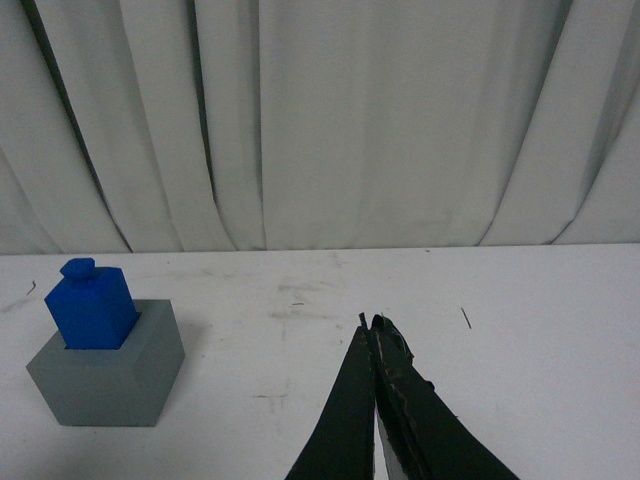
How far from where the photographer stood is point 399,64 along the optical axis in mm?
454

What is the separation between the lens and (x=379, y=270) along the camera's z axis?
0.582 metres

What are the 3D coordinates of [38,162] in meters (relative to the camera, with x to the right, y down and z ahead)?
(-0.372, -0.109, 0.521)

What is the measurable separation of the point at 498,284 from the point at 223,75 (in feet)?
1.463

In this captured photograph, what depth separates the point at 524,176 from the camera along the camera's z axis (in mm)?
538

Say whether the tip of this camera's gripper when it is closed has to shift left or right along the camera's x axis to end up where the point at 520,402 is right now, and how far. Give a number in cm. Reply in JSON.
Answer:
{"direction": "right", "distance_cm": 18.7}

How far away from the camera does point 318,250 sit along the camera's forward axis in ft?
2.079

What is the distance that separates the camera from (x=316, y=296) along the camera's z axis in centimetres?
53.5

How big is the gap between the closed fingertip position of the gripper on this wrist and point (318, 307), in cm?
41.8

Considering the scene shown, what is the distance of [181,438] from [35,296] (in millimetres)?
344

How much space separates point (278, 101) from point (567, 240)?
0.495 metres

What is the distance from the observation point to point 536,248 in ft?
2.060

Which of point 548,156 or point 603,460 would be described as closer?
point 603,460

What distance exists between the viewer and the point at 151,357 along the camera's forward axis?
0.358 metres

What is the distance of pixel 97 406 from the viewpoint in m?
0.351

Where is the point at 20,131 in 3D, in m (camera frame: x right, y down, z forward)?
(-0.377, -0.142, 0.495)

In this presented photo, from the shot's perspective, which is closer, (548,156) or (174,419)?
(174,419)

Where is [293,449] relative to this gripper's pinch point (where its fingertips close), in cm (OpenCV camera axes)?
(-3.1, 15.7, 24.6)

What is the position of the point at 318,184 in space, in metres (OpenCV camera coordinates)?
(-0.003, -0.083, 0.548)

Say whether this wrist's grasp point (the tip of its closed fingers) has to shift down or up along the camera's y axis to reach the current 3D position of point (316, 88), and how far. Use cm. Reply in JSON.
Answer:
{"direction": "up", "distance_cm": 20.7}

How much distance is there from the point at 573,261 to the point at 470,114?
0.290 meters

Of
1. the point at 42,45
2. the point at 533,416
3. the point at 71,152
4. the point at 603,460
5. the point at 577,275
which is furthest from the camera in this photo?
the point at 577,275

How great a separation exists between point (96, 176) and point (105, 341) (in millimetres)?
306

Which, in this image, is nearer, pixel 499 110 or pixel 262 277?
pixel 499 110

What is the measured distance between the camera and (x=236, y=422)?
0.371 m

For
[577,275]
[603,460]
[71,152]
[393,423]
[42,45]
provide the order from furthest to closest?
[577,275]
[71,152]
[42,45]
[603,460]
[393,423]

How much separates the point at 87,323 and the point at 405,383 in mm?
328
